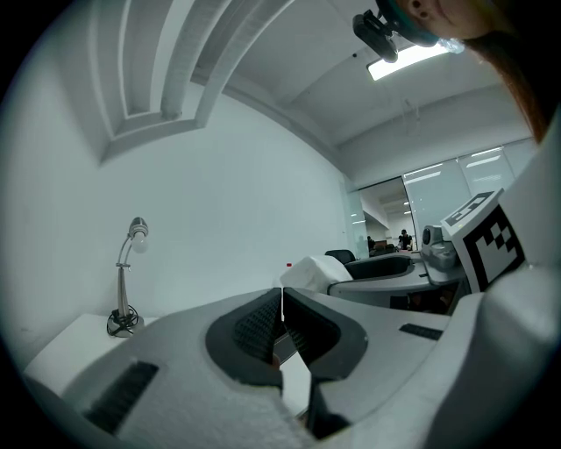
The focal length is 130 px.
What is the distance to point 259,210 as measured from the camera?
888 mm

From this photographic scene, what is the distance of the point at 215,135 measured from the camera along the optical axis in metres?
0.750

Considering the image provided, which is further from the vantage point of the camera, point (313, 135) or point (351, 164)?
point (351, 164)

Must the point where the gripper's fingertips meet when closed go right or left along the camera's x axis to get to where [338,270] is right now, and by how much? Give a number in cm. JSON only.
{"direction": "right", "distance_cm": 6.7}

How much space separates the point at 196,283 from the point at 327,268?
2.224 feet

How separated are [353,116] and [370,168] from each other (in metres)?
1.076

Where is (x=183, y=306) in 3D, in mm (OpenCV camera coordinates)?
(-470, 399, 494)

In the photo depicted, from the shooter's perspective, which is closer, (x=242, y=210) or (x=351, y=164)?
(x=242, y=210)

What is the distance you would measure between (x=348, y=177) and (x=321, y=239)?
70.96 inches

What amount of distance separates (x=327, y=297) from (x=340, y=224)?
181.2 centimetres

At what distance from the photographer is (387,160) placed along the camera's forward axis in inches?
78.53

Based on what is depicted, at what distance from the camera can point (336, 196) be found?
1778 millimetres

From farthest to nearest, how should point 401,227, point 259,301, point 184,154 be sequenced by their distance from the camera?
1. point 401,227
2. point 184,154
3. point 259,301

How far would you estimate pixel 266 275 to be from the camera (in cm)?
83.4

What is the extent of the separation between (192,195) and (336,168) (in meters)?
2.124

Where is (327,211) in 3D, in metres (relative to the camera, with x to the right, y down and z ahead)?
(0.554, -0.148, 1.519)

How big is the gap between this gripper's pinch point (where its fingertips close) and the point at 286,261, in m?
0.887

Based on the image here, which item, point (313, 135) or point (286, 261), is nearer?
point (286, 261)

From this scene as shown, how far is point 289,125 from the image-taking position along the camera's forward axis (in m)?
1.633

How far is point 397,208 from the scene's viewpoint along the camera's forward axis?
4.387m

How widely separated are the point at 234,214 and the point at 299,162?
0.944 meters

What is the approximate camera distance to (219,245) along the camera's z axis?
26.75 inches

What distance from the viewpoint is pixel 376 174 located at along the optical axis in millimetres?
2149

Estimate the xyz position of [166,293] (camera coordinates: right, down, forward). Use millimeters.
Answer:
(-529, 322, 461)

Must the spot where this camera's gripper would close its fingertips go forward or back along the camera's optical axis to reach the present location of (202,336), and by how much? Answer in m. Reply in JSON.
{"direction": "back", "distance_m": 0.068}

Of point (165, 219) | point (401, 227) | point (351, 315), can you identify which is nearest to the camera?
point (351, 315)

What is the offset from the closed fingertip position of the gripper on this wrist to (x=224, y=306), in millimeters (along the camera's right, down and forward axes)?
(-41, -4, -42)
